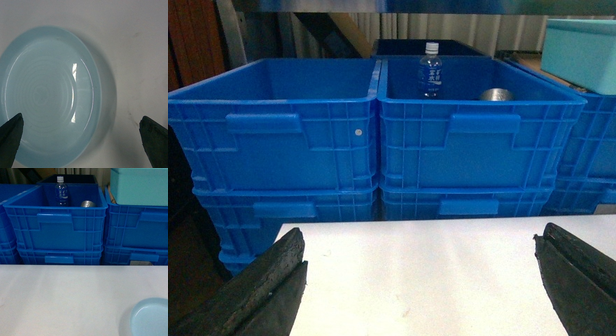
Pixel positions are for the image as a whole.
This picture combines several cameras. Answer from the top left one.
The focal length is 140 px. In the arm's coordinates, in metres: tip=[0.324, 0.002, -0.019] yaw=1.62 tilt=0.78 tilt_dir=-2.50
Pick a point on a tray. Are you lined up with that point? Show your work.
Tray: pixel (47, 95)
Going straight down, the gripper lands at: (103, 113)
Offset right in the picture ≈ -0.075 m
Offset up in the picture ≈ 0.021 m
Picture right, in the arm's axes = (cos(yaw), sin(yaw)) = (cos(1.62), sin(1.62)) = (-0.049, 0.999)
Picture up, in the arm's axes = (-sin(yaw), cos(yaw)) = (-0.999, -0.049)
Move = offset right * picture right + offset up * picture up = -0.075 * (-0.049, 0.999) + 0.021 * (-0.999, -0.049) = (-0.017, -0.076) m
Target = tip + move = (0.324, 0.002) + (-0.017, -0.076) = (0.307, -0.074) m
Length of the move = sqrt((-0.017)^2 + (-0.076)^2) = 0.078 m
Lined up (within 0.02 m)? 0.078 >= 0.02, so no
